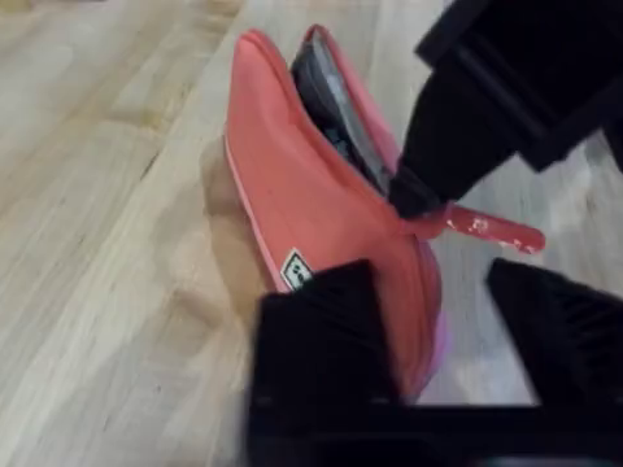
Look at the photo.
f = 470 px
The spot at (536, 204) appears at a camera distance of 37.4 cm.
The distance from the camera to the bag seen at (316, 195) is 22.5 cm.
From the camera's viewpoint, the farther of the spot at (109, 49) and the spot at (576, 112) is the spot at (109, 49).
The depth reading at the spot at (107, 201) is 29.2 cm.
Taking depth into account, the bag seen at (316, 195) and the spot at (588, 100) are 14.7 cm apart.
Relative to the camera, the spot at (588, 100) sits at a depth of 8.6 cm.
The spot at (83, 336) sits 23.7 cm from the camera.
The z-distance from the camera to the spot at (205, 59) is 40.6 cm.
